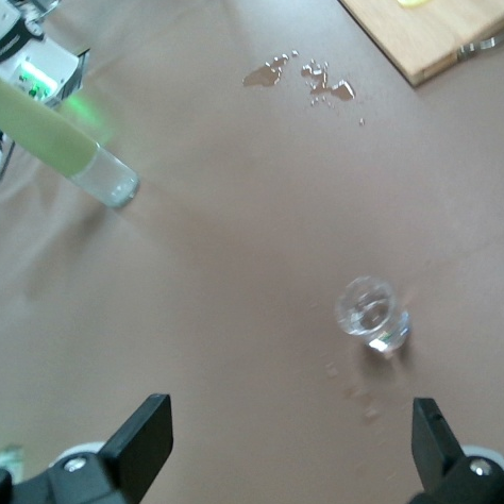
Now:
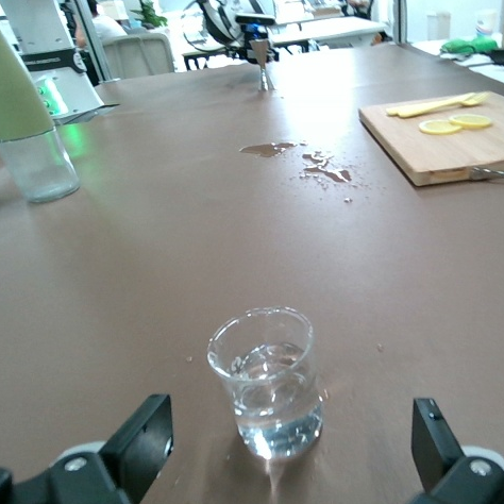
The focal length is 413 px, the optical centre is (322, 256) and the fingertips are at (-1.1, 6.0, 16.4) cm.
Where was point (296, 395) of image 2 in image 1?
[389, 313]
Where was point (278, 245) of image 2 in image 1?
[327, 191]
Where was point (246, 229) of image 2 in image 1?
[295, 182]
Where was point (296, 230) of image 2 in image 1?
[334, 171]
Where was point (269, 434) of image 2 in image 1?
[384, 342]
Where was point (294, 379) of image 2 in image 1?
[383, 304]
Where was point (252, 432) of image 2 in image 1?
[374, 344]
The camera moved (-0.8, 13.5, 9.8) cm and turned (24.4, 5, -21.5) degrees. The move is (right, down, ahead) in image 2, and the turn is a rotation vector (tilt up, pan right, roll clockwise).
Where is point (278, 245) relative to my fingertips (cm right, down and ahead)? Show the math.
Match in image 1: (327, 191)
Lens distortion: small
With the camera's turn undone = (327, 191) rotated by (-24.4, -5, 21.5) degrees = (281, 366)
Shift in y = 366 − 245 = 121 px
Pixels from centre = 366 − 256 = 110 px
Depth = (focal length × move down − pixels from centre × move ahead) / shift = (413 × 13.5 − 110 × 9.8) / 121 = (5575.5 − 1078) / 121 = 4497.5 / 121 = 37.2 cm
Right of the camera = (x − centre x) × depth / focal length = (278 − 322) × 37.2 / 413 = -4.0 cm
Down from the camera = (y − centre y) × depth / focal length = (245 − 256) × 37.2 / 413 = -1.0 cm
Offset = (right, down, depth) − fingertips = (-4.0, -1.0, 37.2) − (-1.1, 6.0, 16.4) = (-2.9, -7.0, 20.8) cm
Between the fingers? no
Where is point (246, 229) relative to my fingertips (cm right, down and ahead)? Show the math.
Match in image 1: (295, 182)
Lens distortion: small
With the camera's turn undone = (295, 182) rotated by (-24.4, -5, 21.5) degrees = (255, 345)
Shift in y = 345 − 229 = 116 px
Pixels from centre = 345 − 256 = 89 px
Depth = (focal length × move down − pixels from centre × move ahead) / shift = (413 × 13.5 − 89 × 9.8) / 116 = (5575.5 − 872.2) / 116 = 4703.3 / 116 = 40.5 cm
Right of the camera = (x − centre x) × depth / focal length = (246 − 322) × 40.5 / 413 = -7.5 cm
Down from the camera = (y − centre y) × depth / focal length = (229 − 256) × 40.5 / 413 = -2.6 cm
Offset = (right, down, depth) − fingertips = (-7.5, -2.6, 40.5) − (-1.1, 6.0, 16.4) = (-6.4, -8.6, 24.1) cm
Between the fingers? no
